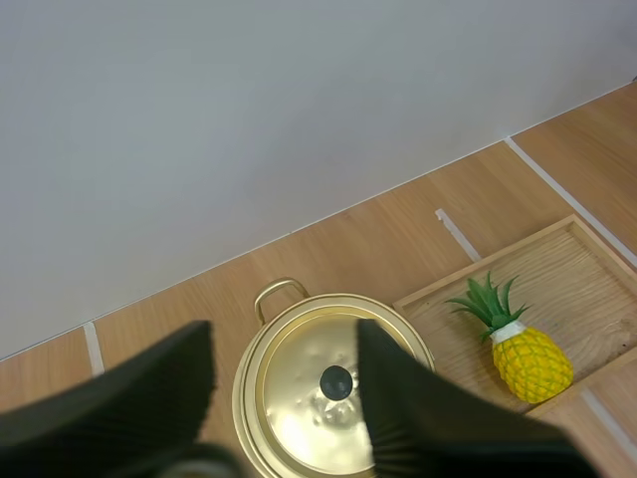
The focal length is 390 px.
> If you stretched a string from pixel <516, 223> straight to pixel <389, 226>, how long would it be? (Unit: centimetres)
Close to 16 cm.
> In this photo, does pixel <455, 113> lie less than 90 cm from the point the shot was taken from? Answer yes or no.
yes
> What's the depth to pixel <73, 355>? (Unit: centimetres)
It's 44 cm away.
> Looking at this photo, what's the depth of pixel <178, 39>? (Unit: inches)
That's 9 in.
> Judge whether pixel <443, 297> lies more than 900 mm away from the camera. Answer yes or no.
no
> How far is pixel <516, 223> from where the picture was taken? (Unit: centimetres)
It's roughly 50 cm from the lens.
